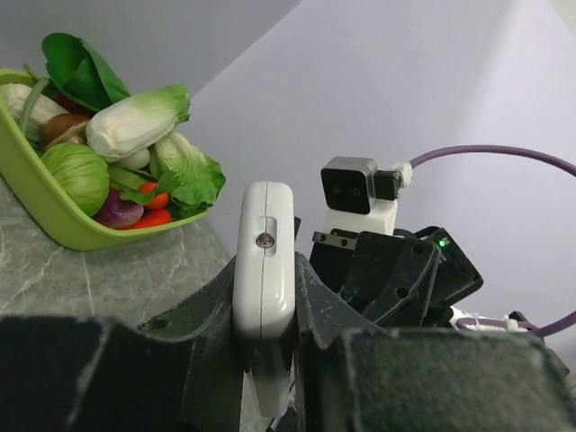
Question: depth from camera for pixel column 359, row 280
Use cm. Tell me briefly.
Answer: Roughly 26.0 cm from the viewpoint.

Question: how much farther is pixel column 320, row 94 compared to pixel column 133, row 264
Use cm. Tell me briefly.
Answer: Pixel column 320, row 94 sits 26.8 cm further back.

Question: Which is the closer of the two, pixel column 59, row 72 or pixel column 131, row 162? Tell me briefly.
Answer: Closer: pixel column 59, row 72

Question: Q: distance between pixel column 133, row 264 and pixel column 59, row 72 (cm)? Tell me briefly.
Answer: About 30.2 cm, straight-line.

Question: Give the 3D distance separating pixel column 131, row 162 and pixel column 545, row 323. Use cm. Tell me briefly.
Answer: 88.7 cm

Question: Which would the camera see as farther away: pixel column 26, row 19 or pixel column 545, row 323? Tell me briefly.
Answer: It would be pixel column 545, row 323.

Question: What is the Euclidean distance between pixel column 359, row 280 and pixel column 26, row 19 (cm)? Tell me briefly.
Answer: I'd say 63.0 cm.

